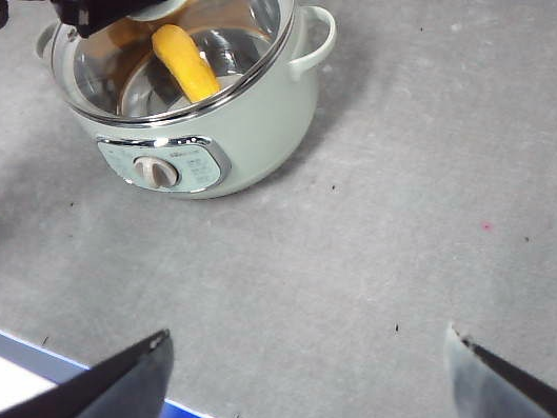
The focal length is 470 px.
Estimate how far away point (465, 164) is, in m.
0.489
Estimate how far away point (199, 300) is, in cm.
46.8
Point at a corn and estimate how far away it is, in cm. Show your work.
Location: (184, 62)
Endpoints: (170, 72), (199, 52)
Size in the image = √((199 − 170)² + (72 − 52)²) = 35 px
Real size ≈ 3.7 cm
Depth = focal length × real size / size in the image = 470 × 3.7 / 35 = 49.7 cm
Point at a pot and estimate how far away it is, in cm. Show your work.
Location: (255, 115)
Endpoints: (64, 100), (316, 100)
Size in the image = 316 − 64 = 252 px
Real size ≈ 23.6 cm
Depth = focal length × real size / size in the image = 470 × 23.6 / 252 = 44.0 cm
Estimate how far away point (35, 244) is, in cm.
52.2
